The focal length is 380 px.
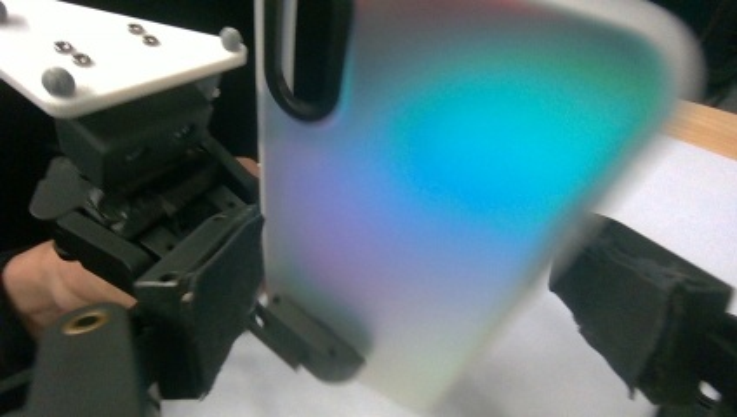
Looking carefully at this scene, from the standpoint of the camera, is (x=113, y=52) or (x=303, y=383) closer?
(x=113, y=52)

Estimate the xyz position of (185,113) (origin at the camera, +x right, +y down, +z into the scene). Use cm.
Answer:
(-7.0, -3.6, 14.5)

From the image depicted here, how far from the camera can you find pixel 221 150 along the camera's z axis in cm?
17.2

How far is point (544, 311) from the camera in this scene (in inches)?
10.30

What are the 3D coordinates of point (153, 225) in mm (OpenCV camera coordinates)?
(-86, 7, 151)

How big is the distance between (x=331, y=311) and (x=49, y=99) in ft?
0.345

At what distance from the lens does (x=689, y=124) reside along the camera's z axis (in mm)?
389

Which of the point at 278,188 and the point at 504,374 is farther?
the point at 504,374

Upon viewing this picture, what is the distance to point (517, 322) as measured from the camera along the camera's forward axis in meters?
0.261

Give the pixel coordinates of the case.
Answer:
[433, 200]

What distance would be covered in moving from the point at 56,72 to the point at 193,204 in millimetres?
69

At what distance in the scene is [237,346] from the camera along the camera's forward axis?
0.989 ft

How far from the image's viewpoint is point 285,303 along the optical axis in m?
0.135

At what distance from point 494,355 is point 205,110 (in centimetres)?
22.4

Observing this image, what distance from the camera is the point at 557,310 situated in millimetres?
261

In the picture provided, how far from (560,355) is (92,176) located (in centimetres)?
26.7

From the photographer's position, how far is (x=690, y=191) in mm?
306

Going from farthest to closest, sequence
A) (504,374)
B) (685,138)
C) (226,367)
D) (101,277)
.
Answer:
(685,138), (226,367), (504,374), (101,277)
